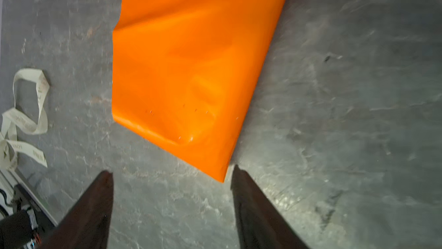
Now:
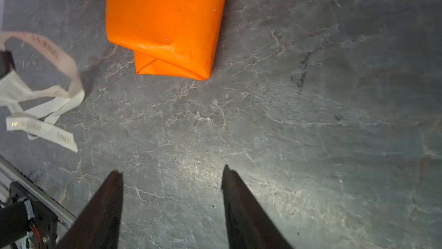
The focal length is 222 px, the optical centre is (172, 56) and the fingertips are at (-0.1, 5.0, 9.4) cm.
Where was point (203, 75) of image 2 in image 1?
[217, 178]
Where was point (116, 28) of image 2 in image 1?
[121, 106]
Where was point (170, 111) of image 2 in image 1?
[176, 185]
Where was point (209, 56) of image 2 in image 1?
[225, 161]
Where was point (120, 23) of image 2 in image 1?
[127, 102]
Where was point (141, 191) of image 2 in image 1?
[142, 248]
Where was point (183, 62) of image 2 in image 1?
[196, 158]
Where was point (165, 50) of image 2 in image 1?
[176, 145]
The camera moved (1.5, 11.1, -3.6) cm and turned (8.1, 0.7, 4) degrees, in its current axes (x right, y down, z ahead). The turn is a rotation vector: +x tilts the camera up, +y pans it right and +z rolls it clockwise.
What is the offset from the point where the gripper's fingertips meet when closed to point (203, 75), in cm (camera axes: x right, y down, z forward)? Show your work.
In image 1: (217, 178)
Lens distortion: small
Corrected for the turn = (217, 178) rotated by (-8.1, -0.7, -4) degrees = (229, 218)
Disparity in y = 218 - 75 = 143 px
Pixels from centre = 218 - 56 = 162 px
Depth = (focal length · move down - pixels from centre · move ahead) / disparity = (222 · 11.1 - 162 · (-3.6)) / 143 = (2464.2 - (-583.2)) / 143 = 3047.4 / 143 = 21.3 cm
Right of the camera = (x - centre x) · depth / focal length = (203 - 172) · 21.3 / 222 = 3.0 cm
Down from the camera = (y - centre y) · depth / focal length = (75 - 56) · 21.3 / 222 = 1.8 cm
From the fingertips = (right, down, depth) - fingertips = (3.0, 1.8, 21.3) - (-0.1, 5.0, 9.4) = (3.1, -3.2, 11.9) cm
If I closed now, would that point be between the fingertips? no
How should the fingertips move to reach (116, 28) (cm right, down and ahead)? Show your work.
In image 1: (121, 106)
Lens distortion: small
Corrected for the turn = (121, 106) rotated by (-8.1, -0.7, -4) degrees = (121, 144)
Disparity in y = 144 - 28 = 116 px
Pixels from centre = 144 - 56 = 88 px
Depth = (focal length · move down - pixels from centre · move ahead) / disparity = (222 · 11.1 - 88 · (-3.6)) / 116 = (2464.2 - (-316.8)) / 116 = 2781 / 116 = 24.0 cm
Right of the camera ≈ -6.1 cm
Down from the camera ≈ -2.8 cm
From the fingertips = (right, down, depth) - fingertips = (-6.1, -2.8, 24.0) - (-0.1, 5.0, 9.4) = (-6.0, -7.8, 14.6) cm
If I closed now, would that point be between the fingertips? no
